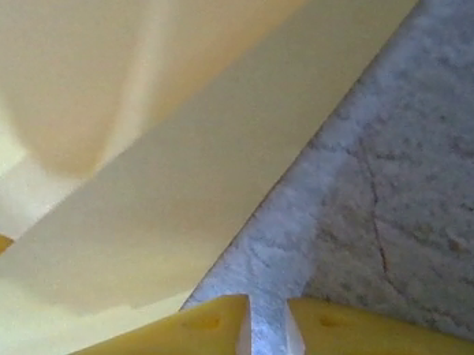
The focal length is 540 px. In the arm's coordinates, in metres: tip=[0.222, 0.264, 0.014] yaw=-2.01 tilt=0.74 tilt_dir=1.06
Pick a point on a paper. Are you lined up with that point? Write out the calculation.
Paper: pixel (245, 81)
Where the gripper would land if lowered vertically: (282, 311)
Error right in the image ≈ 0.001 m
Error up in the image ≈ 0.046 m
Image right, in the arm's axes = (cos(yaw), sin(yaw)) = (cos(-2.01), sin(-2.01)) = (-0.425, -0.905)
Image up, in the arm's axes = (-sin(yaw), cos(yaw)) = (0.905, -0.425)
Move = error right * image right + error up * image up = 0.001 * (-0.425, -0.905) + 0.046 * (0.905, -0.425) = (0.041, -0.020) m
New position = tip + move = (0.222, 0.264) + (0.041, -0.020) = (0.263, 0.244) m
Length of the move = sqrt(0.041^2 + (-0.020)^2) = 0.046 m
Lined up (within 0.02 m)? 0.046 >= 0.02, so no
